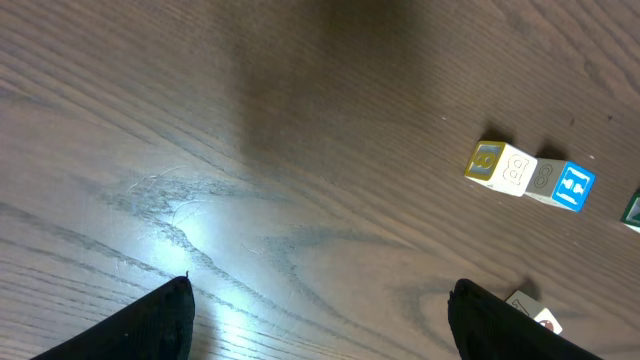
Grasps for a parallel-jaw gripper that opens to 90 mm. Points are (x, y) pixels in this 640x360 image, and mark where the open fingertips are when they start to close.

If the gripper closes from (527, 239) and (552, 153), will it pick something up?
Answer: No

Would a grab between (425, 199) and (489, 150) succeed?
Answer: No

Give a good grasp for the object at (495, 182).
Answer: [[457, 202], [526, 137]]

